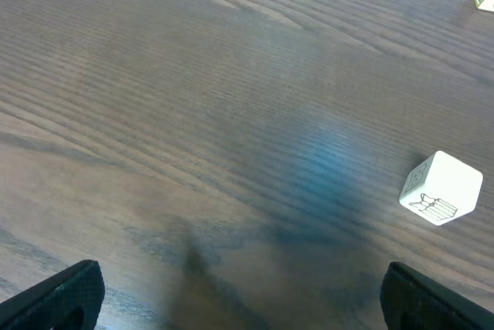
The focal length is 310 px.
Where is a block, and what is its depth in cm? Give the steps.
Location: (442, 186)
Opposite edges: (426, 219), (458, 160)
Apparent span = sqrt((458 - 426)**2 + (219 - 160)**2) = 67 px
Actual span ~ 4.1 cm
Distance from the camera = focal length * actual span / apparent span = 310 * 4.1 / 67 = 19.0 cm
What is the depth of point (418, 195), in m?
0.188
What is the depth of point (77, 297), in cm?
8.1
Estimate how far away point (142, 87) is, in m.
0.229
